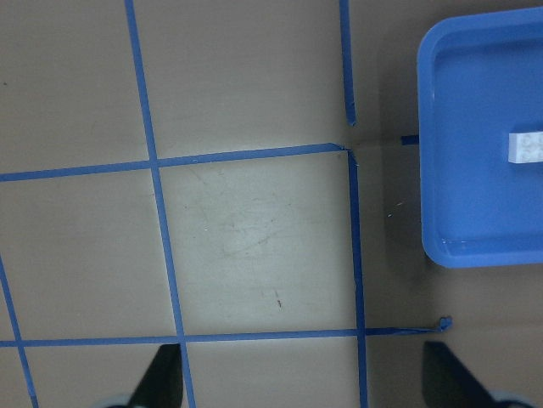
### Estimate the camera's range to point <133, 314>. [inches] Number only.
21.1

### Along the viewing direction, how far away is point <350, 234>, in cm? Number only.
48.2

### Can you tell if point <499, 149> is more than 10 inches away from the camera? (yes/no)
yes

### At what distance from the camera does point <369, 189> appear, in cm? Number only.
46.8

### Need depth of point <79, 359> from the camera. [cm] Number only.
56.1

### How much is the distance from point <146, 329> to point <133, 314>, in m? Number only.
0.027

